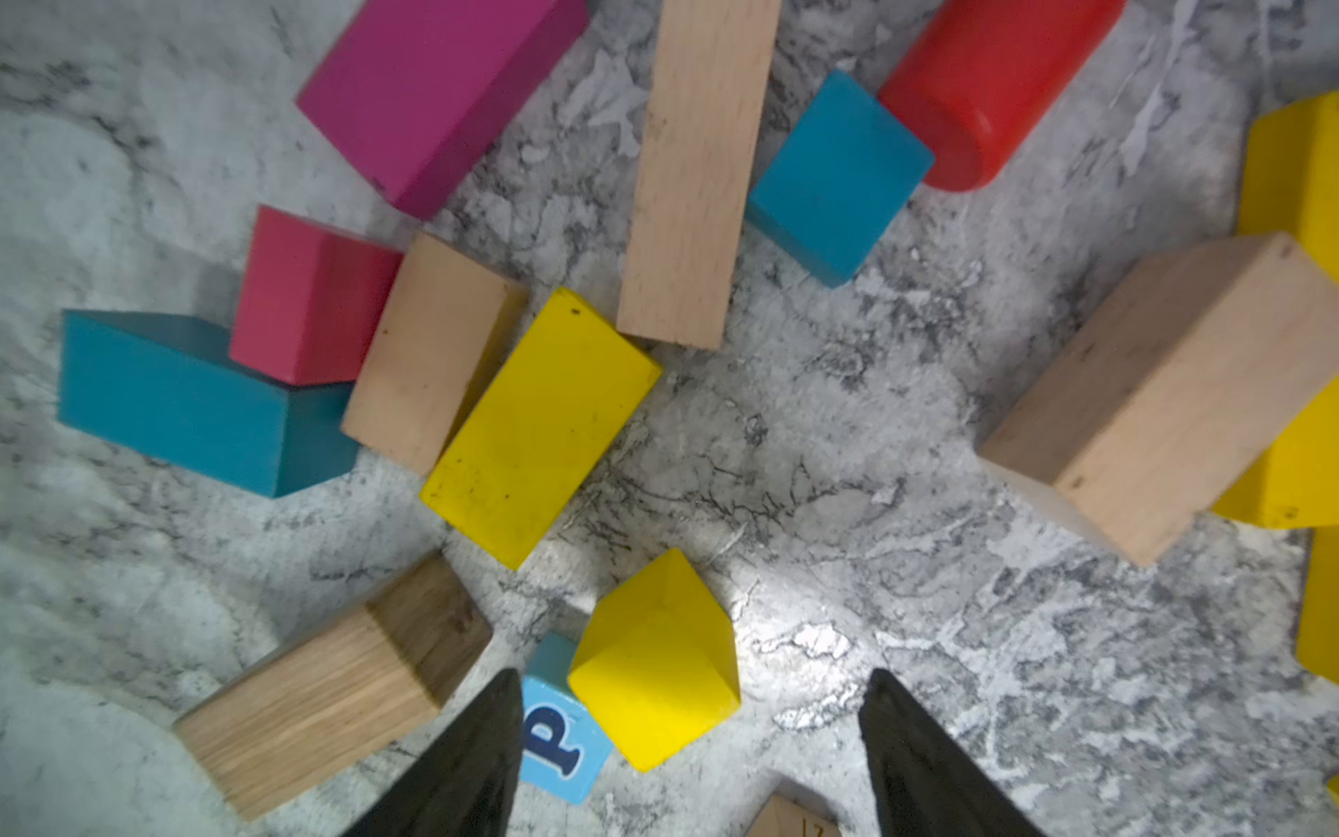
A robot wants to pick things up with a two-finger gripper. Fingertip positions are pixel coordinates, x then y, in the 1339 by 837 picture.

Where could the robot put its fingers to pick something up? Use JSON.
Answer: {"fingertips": [[642, 492], [687, 753]]}

